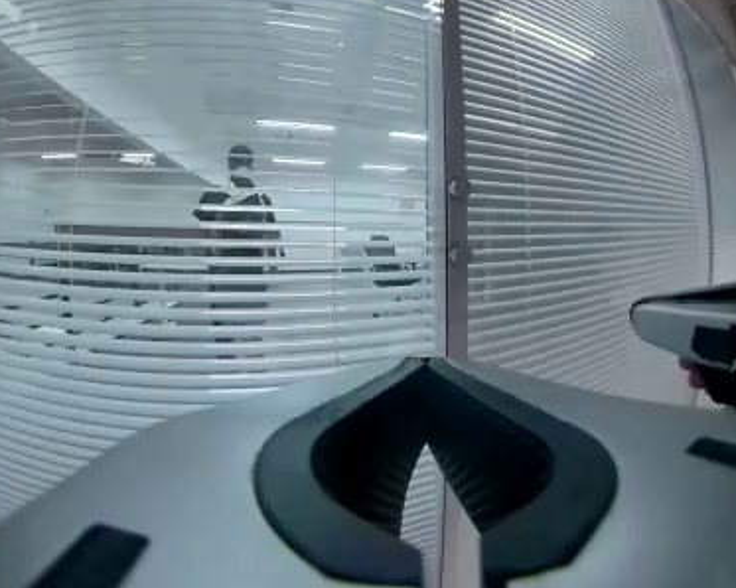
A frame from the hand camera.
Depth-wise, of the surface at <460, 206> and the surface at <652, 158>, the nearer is the surface at <460, 206>.
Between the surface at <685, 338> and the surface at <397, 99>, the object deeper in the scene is the surface at <397, 99>.
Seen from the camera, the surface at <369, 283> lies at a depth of 41 cm.
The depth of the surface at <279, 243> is 37 cm.
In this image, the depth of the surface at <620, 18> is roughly 42 cm.
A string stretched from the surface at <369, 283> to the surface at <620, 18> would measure 104 cm.
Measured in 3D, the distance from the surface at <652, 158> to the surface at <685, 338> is 79 cm.
